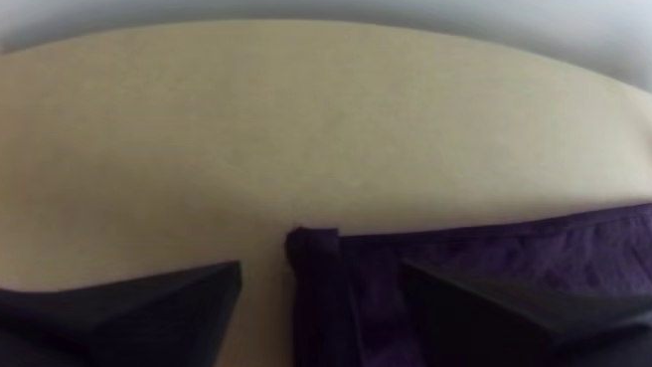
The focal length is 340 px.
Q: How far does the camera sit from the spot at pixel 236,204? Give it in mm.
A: 141
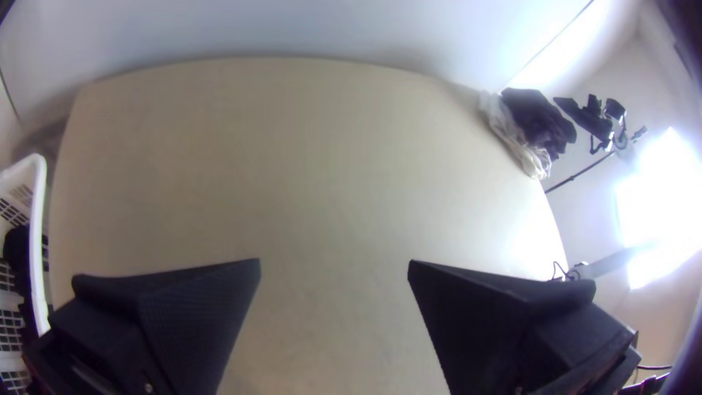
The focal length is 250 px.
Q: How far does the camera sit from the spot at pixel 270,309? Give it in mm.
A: 262
